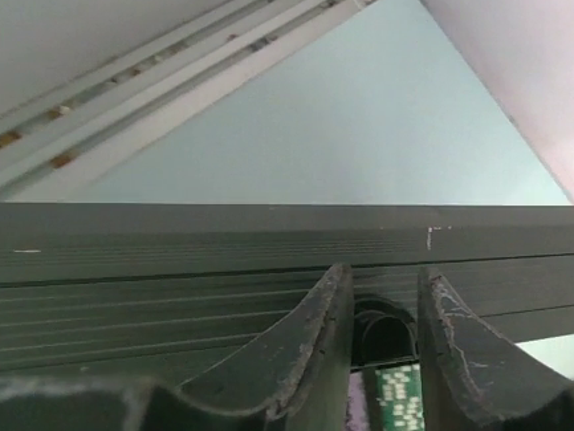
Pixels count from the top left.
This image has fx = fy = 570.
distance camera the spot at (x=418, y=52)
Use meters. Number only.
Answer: 0.523
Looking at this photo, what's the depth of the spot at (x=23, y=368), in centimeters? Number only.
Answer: 14.0
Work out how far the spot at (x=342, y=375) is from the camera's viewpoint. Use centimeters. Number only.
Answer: 11.9
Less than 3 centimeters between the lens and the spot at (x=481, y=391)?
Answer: no
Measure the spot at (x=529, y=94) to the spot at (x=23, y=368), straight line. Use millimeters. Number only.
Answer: 502
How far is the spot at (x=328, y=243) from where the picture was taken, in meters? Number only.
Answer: 0.159
